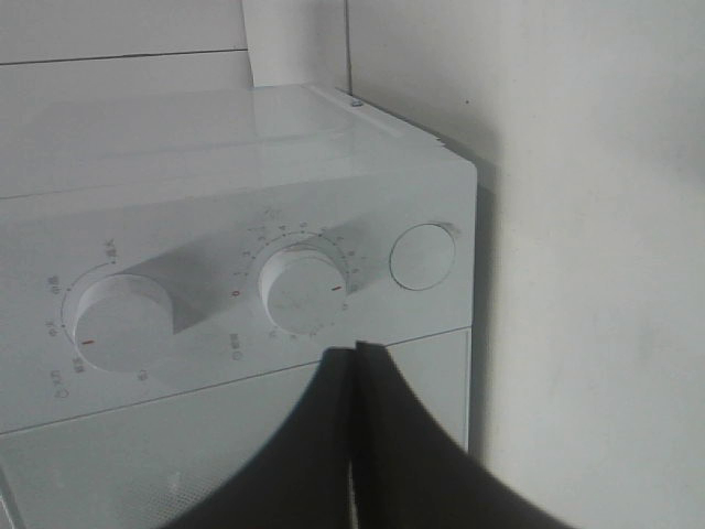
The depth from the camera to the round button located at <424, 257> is 10.7 inches.
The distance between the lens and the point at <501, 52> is 10.3 inches.
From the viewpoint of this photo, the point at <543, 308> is 10.2 inches away.
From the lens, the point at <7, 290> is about 8.6 inches away.
